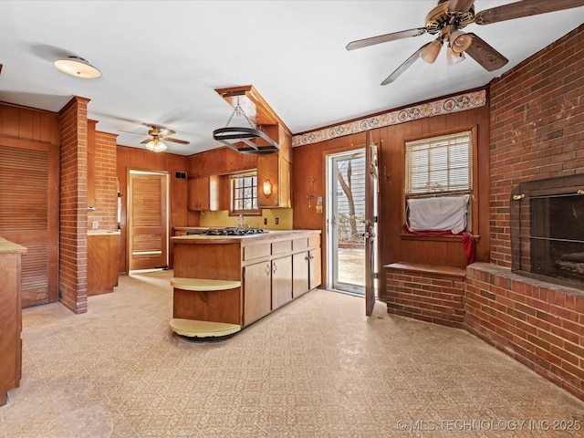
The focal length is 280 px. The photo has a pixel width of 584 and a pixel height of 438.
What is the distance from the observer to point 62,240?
3822 millimetres

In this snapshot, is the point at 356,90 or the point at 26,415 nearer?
the point at 26,415

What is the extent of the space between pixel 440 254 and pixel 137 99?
4190mm

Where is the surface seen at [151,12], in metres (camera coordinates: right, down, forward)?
(-0.99, -1.46, 2.01)

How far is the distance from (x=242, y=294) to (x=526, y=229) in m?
2.71

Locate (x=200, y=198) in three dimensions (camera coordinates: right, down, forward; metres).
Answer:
(-2.03, -0.45, 6.27)

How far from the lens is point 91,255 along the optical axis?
415cm

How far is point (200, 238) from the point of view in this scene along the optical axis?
2.74 m

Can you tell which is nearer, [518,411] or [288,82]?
[518,411]

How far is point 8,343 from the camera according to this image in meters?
1.82

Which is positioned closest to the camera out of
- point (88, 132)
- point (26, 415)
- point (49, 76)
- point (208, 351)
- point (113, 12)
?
point (26, 415)

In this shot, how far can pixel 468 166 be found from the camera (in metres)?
3.28

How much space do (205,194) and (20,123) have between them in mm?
3066

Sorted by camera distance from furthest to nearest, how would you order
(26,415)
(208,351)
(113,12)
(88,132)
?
1. (88,132)
2. (208,351)
3. (113,12)
4. (26,415)

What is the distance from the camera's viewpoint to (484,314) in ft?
8.73

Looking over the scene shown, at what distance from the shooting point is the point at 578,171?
2258 millimetres

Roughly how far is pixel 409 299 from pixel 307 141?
9.35 feet

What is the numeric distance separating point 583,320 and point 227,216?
543cm

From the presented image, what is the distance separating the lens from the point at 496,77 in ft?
9.89

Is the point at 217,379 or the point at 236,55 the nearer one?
the point at 217,379

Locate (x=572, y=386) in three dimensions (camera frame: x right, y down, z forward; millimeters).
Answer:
(1845, 1101, 1865)

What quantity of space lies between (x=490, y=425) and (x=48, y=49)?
13.9 feet

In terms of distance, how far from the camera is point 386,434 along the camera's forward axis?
1.50 metres
